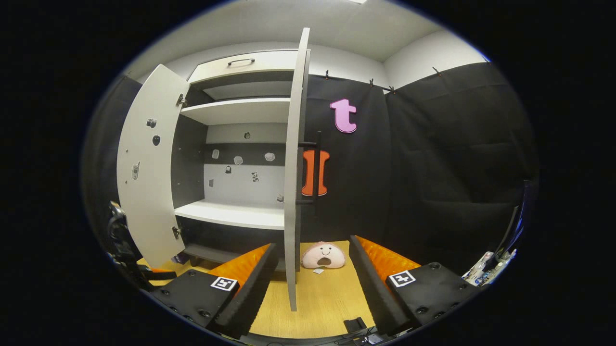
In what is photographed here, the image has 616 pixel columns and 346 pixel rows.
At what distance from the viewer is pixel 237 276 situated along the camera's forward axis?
78 millimetres

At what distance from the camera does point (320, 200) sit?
0.935m

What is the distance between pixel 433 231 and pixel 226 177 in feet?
4.214

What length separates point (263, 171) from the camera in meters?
0.731

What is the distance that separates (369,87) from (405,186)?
936 mm

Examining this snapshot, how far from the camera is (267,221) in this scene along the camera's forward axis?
465mm

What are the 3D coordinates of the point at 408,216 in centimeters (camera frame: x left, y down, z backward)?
(-69.0, 30.8, -87.1)

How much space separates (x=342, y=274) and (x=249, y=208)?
57.5 centimetres

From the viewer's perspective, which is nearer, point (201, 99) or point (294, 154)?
point (294, 154)

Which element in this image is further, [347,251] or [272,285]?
[347,251]

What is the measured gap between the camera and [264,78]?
491 mm

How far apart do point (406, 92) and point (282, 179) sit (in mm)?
1184

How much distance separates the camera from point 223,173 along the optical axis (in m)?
0.700

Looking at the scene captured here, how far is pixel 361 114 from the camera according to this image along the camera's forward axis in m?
0.978

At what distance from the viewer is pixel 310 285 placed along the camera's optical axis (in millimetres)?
519

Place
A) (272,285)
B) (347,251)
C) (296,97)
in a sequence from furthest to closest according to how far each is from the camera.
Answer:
(347,251) > (272,285) > (296,97)

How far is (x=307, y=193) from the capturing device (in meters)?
0.907

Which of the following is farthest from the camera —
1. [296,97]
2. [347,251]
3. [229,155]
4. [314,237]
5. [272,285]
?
[314,237]

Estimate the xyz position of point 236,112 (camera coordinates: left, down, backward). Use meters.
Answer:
(0.294, -0.297, -0.523)

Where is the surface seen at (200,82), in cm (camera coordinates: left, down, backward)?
(45.3, -44.9, -40.3)

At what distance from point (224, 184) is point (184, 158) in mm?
270

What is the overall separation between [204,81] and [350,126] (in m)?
0.909

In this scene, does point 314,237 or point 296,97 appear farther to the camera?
point 314,237
